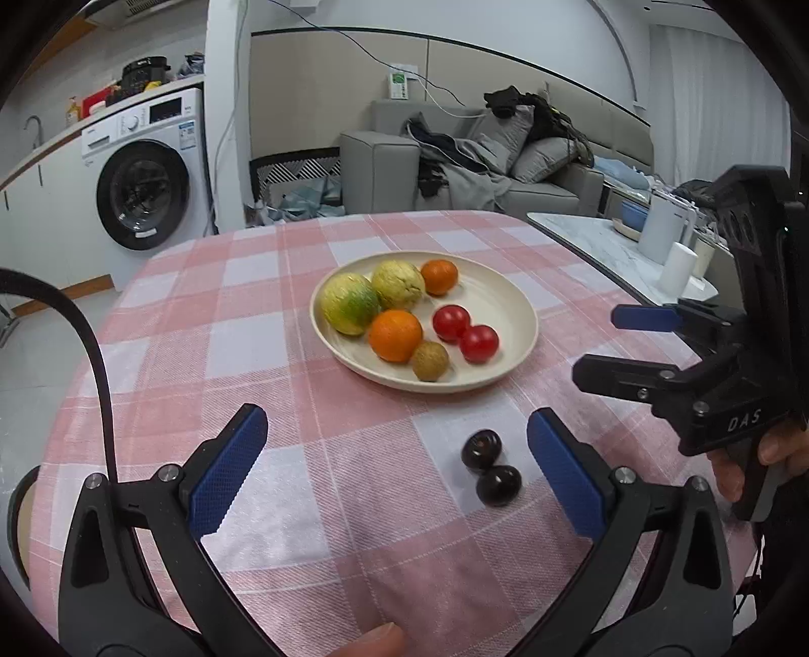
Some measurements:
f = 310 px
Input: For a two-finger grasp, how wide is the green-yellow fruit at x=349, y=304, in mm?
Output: ~43 millimetres
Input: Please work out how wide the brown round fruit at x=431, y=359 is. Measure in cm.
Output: ~2.7 centimetres
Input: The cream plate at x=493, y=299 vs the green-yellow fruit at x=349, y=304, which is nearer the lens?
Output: the green-yellow fruit
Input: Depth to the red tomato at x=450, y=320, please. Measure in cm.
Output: ~24.5 centimetres
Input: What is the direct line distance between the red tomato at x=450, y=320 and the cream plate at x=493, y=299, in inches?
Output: ~3.4 inches
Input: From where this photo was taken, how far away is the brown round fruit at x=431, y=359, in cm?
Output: ~21.0 centimetres
